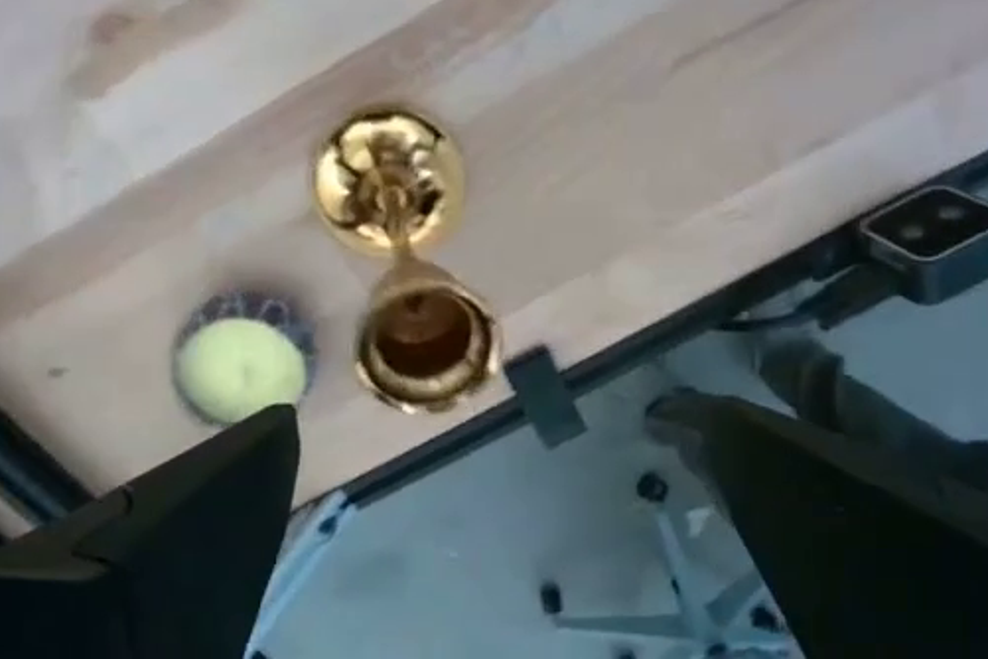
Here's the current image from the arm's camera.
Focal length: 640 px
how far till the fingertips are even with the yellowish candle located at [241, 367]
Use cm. around 15.3 cm
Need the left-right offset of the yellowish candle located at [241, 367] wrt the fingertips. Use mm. left by 96 mm
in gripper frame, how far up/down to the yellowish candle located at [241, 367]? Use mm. down by 62 mm
